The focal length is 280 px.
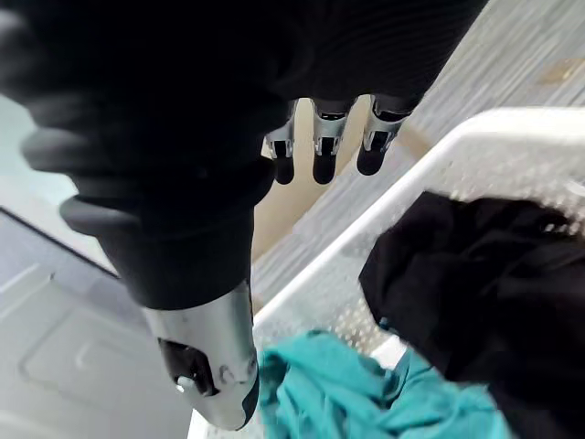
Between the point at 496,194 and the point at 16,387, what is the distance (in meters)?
0.49

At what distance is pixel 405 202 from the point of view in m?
0.24

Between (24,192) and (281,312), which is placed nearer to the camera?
(281,312)

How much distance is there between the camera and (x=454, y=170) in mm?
224

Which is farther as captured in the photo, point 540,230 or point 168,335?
point 540,230

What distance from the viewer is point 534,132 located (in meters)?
0.15

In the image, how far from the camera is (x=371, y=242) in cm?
25.7

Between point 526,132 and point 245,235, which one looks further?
point 526,132

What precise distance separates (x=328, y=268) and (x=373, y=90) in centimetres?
21.2

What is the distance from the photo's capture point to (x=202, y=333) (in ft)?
0.20

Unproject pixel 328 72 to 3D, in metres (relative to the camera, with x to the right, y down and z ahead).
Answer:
(0.009, -0.033, 0.058)

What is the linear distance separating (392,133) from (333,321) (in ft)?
0.67

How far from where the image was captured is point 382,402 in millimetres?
225

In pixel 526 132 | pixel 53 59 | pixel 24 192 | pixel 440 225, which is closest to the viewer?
pixel 53 59

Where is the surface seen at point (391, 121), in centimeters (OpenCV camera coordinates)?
(4.5, -4.6, 11.7)

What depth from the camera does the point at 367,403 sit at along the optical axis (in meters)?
0.22

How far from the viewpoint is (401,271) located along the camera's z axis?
0.21m

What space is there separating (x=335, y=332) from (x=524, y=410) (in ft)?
0.53

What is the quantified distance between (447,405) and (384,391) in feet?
0.17

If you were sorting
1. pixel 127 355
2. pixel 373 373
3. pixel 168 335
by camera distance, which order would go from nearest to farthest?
pixel 168 335
pixel 373 373
pixel 127 355

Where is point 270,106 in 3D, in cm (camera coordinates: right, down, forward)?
(-0.3, -2.3, 5.0)

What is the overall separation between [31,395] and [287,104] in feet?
1.34

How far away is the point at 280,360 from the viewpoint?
286 mm
